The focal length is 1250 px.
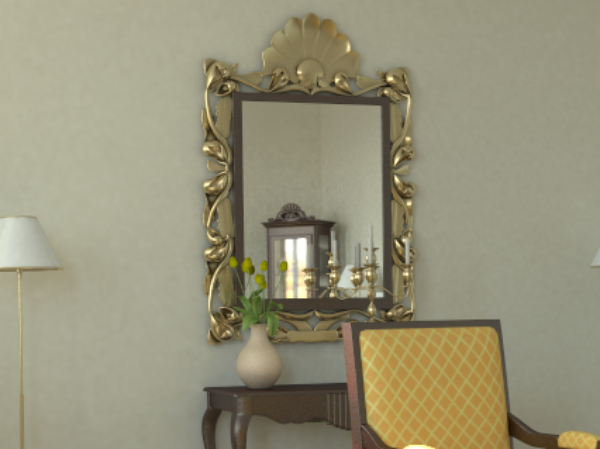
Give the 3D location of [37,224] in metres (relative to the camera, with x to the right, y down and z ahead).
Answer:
(-1.13, 0.00, 5.30)

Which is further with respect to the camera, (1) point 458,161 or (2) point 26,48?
(1) point 458,161

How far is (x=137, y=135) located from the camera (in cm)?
588

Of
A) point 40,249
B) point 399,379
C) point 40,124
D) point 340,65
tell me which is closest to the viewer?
point 399,379

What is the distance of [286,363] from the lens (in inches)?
239

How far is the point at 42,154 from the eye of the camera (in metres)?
5.71

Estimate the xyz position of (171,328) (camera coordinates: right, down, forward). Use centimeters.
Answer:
(-61, 49, 587)

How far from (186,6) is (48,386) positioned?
75.5 inches

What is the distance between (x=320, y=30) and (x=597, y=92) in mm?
1593

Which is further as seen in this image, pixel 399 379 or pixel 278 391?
pixel 278 391

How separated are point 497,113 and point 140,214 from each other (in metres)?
1.97

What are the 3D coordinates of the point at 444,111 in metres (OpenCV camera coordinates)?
(0.72, -0.57, 6.47)

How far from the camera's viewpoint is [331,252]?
6.14 metres

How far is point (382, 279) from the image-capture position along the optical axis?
20.4ft

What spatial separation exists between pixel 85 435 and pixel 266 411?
2.92 ft

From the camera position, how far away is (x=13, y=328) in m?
5.60

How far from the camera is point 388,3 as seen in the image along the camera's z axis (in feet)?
21.0

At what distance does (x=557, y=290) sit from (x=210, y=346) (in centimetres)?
191

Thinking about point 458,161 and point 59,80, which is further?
point 458,161

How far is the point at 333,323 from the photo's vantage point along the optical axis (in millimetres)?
6135

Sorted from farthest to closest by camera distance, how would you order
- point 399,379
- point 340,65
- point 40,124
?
point 340,65 → point 40,124 → point 399,379

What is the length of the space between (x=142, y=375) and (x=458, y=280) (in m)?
1.71

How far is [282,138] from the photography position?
20.0 feet
